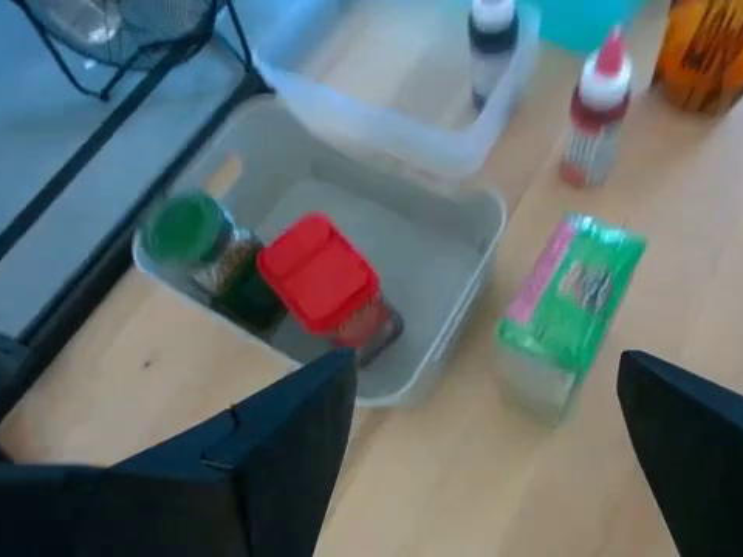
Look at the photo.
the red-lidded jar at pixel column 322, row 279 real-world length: 9 cm
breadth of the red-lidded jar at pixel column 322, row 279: 5 cm
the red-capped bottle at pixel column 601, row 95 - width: 3 cm
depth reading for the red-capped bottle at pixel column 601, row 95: 29 cm
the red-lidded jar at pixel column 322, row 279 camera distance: 27 cm
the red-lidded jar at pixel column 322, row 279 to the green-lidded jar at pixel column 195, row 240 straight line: 7 cm
